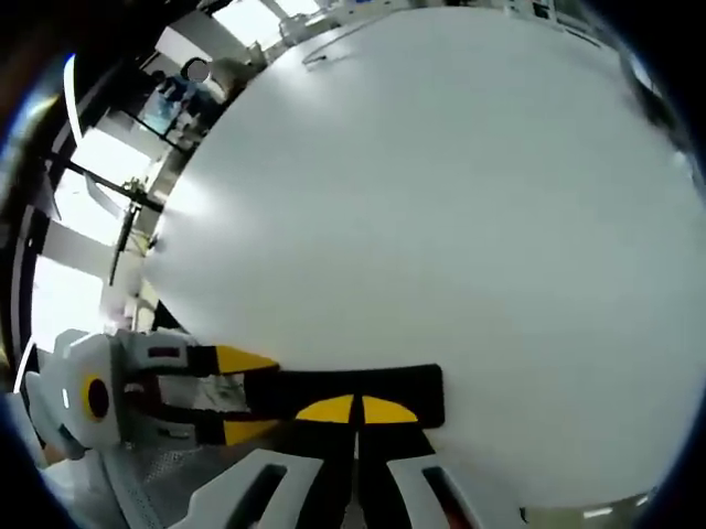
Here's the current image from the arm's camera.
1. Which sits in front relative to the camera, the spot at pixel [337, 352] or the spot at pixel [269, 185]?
spot at pixel [337, 352]
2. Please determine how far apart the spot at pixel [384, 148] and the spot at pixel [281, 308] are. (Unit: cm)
17.1
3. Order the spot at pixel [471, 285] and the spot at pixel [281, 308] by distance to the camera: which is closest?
spot at pixel [471, 285]
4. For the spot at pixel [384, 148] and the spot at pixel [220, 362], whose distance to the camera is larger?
spot at pixel [384, 148]
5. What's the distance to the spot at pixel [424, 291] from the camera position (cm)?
14.3
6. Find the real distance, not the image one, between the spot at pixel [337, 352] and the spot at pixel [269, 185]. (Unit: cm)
21.0
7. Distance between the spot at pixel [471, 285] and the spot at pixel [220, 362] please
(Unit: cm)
16.1
